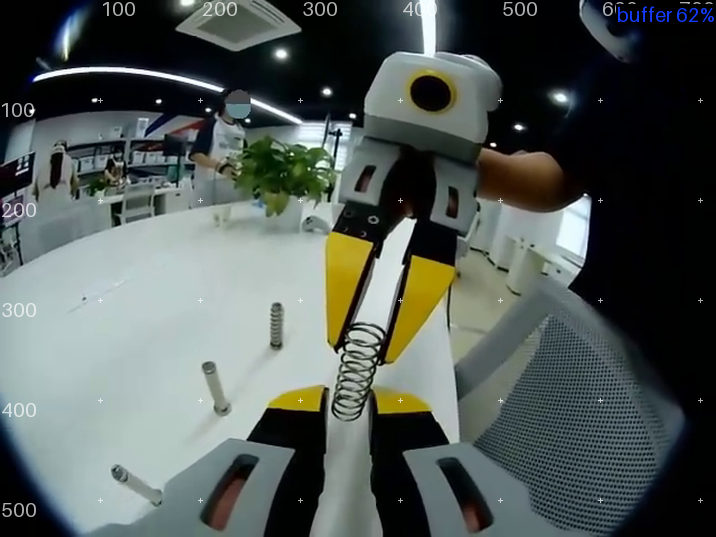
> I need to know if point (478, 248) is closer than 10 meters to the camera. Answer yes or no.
Yes
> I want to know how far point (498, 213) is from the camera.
4.26 meters
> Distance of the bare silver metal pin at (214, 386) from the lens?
0.15 meters
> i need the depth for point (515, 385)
0.20 meters
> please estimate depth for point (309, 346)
0.28 meters
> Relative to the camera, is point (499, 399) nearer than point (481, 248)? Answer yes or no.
Yes
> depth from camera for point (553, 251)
3.05 meters
